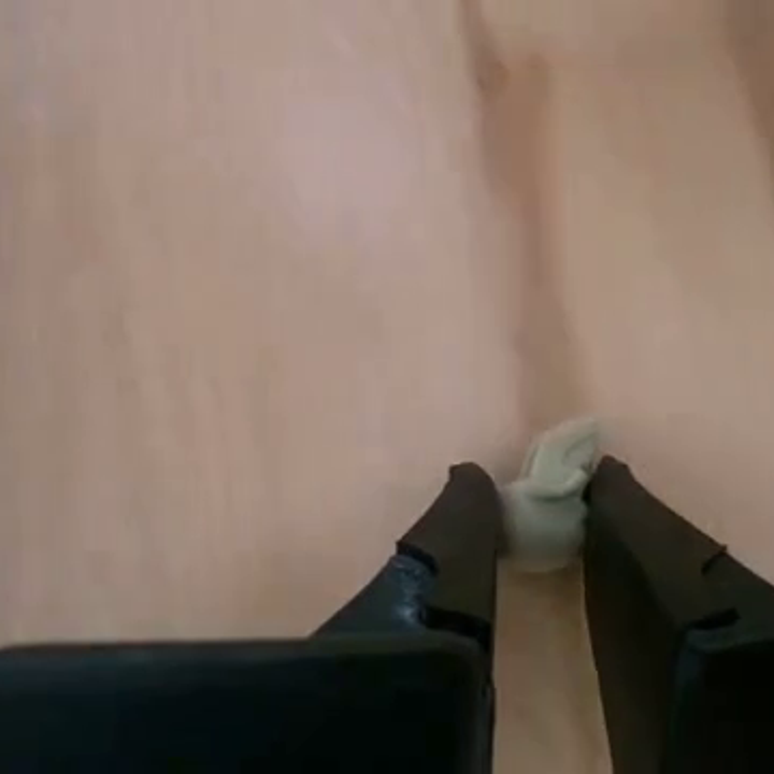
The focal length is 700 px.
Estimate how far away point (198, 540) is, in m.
0.110
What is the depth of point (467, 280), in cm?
11.6
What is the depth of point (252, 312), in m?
0.118
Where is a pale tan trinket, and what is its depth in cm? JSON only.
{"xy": [545, 506], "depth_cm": 9.8}
